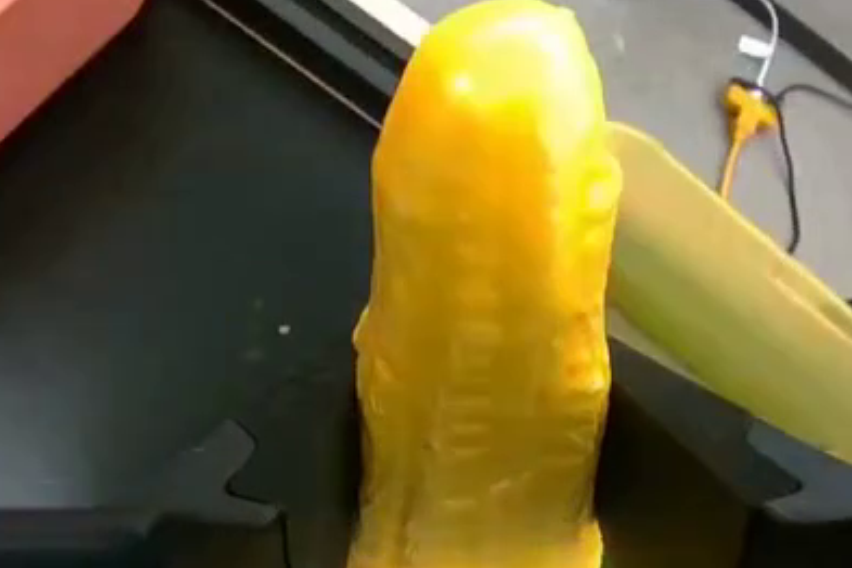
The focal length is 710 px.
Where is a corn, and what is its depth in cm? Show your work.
Location: (480, 341)
Edge pixels: (363, 315), (604, 328)
Span in the image = sqrt((604 - 363)^2 + (328 - 315)^2) = 241 px
True span ≈ 2.8 cm
Distance from the camera = focal length * true span / span in the image = 710 * 2.8 / 241 = 8.2 cm
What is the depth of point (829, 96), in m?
1.360
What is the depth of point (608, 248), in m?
0.081
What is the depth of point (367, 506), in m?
0.091
